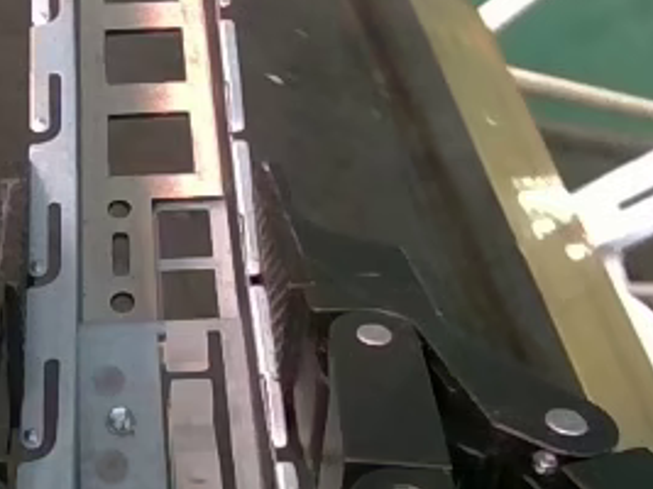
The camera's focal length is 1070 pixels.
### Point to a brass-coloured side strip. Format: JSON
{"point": [509, 182]}

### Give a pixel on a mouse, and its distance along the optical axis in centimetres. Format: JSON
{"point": null, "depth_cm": null}

